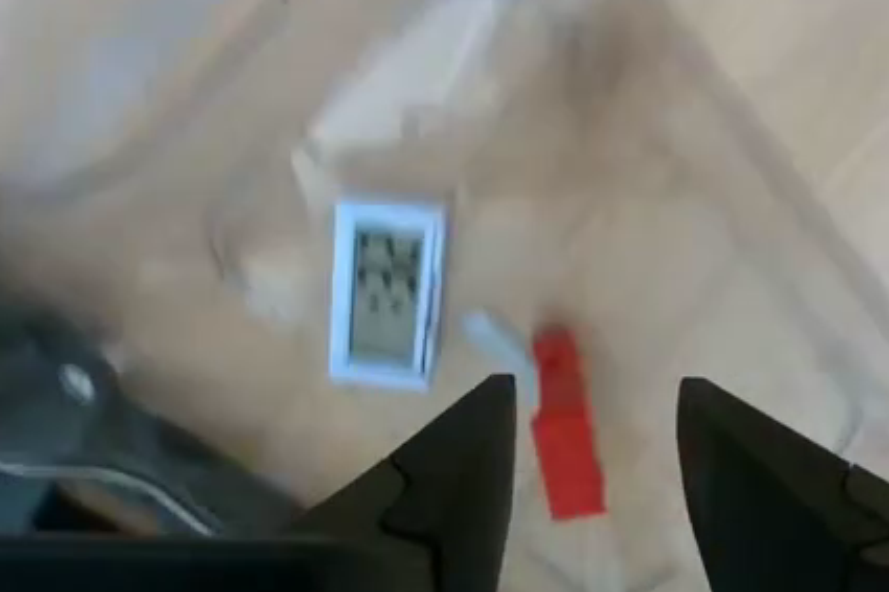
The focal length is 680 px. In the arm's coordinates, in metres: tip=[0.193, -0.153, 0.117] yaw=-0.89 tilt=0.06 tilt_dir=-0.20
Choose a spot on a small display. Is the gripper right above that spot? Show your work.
Small display: at (383, 293)
Going straight down, the gripper lands at: (544, 226)
Offset right in the picture ≈ -0.055 m
Offset up in the picture ≈ -0.019 m
Picture right, in the arm's axes = (cos(yaw), sin(yaw)) = (cos(-0.89), sin(-0.89)) = (0.629, -0.777)
Picture up, in the arm's axes = (-sin(yaw), cos(yaw)) = (0.777, 0.629)
Move = offset right × picture right + offset up × picture up = -0.055 × (0.629, -0.777) + (-0.019) × (0.777, 0.629) = (-0.049, 0.031) m
Target = tip + move = (0.193, -0.153) + (-0.049, 0.031) = (0.144, -0.122) m
Length of the move = √((-0.049)² + 0.031²) = 0.058 m
Lined up (within 0.02 m)? 0.058 ≥ 0.02, so no
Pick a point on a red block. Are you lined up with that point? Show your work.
Red block: at (563, 454)
Going straight down, the gripper lands at: (544, 226)
Offset right in the picture ≈ 0.001 m
Offset up in the picture ≈ -0.051 m
Picture right, in the arm's axes = (cos(yaw), sin(yaw)) = (cos(-0.89), sin(-0.89)) = (0.629, -0.777)
Picture up, in the arm's axes = (-sin(yaw), cos(yaw)) = (0.777, 0.629)
Move = offset right × picture right + offset up × picture up = 0.001 × (0.629, -0.777) + (-0.051) × (0.777, 0.629) = (-0.039, -0.033) m
Target = tip + move = (0.193, -0.153) + (-0.039, -0.033) = (0.154, -0.186) m
Length of the move = √((-0.039)² + (-0.033)²) = 0.051 m
Lined up (within 0.02 m)? 0.051 ≥ 0.02, so no
